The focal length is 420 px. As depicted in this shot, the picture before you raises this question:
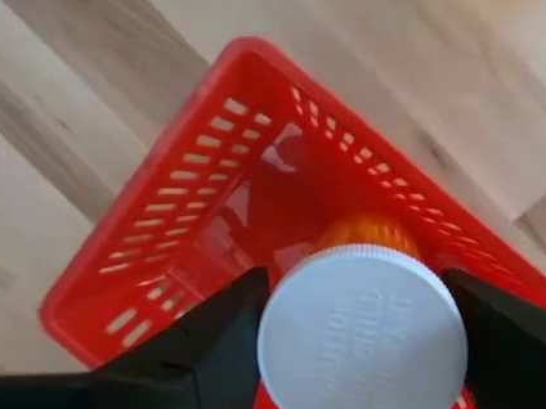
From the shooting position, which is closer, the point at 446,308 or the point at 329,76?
the point at 446,308

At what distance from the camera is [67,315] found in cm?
14.3

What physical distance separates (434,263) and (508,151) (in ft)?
0.176

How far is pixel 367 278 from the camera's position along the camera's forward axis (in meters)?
0.079

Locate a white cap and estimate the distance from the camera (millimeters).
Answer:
(278, 344), 84 millimeters

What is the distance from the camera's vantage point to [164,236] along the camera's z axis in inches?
6.53

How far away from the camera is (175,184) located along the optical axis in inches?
5.60

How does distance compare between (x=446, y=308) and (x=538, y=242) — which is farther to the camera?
(x=538, y=242)

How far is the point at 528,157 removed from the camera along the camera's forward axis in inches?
6.13

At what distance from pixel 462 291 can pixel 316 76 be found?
110 mm

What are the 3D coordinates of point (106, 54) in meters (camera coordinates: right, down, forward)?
(-0.069, -0.063, 0.184)

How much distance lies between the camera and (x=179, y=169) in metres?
0.138

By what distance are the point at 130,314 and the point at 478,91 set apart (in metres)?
0.163

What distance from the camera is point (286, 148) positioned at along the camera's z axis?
0.172 meters

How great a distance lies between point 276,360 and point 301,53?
0.408ft

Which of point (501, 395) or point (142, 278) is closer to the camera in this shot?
point (501, 395)

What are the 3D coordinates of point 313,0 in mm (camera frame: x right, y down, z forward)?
(16, -80, 164)

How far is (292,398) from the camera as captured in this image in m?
0.085
